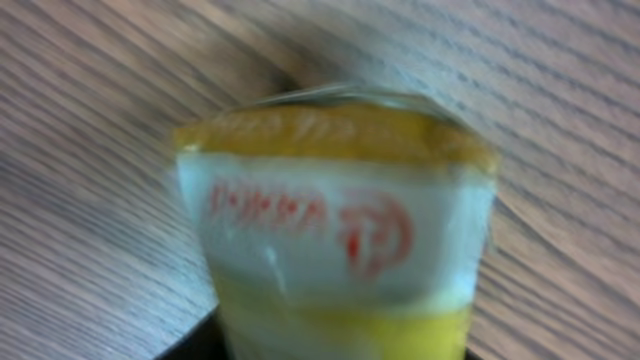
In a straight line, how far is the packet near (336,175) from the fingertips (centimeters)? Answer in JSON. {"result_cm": 3.6}
